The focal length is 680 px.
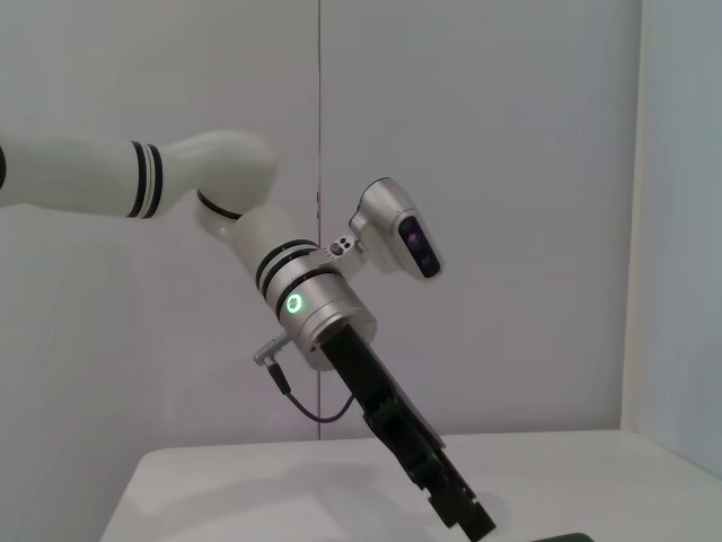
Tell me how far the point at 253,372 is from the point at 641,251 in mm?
442

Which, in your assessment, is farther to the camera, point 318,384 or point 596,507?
point 318,384

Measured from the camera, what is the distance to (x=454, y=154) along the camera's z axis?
0.714 meters

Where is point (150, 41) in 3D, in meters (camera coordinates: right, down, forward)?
(-0.207, -0.220, 0.656)

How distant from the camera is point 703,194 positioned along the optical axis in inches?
26.73

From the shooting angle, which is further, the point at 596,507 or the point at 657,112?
the point at 657,112

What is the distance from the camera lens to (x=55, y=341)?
2.242 ft

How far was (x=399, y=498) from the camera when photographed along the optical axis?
0.601 metres

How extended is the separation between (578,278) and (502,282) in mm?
89

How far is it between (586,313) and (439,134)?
0.263m

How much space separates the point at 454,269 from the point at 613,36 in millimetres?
297

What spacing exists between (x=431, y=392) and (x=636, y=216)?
299 millimetres

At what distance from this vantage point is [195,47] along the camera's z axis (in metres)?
0.661

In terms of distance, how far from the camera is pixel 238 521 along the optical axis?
22.07 inches

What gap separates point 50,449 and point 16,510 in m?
0.074

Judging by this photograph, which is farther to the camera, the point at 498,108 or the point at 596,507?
the point at 498,108

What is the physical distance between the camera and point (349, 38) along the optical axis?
0.679 metres

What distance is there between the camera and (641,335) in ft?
2.511

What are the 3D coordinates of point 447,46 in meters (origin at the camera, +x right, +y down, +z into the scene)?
(0.080, -0.229, 0.694)

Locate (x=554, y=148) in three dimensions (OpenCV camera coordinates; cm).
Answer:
(19.9, -13.3, 73.5)

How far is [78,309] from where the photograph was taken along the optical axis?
68.1cm
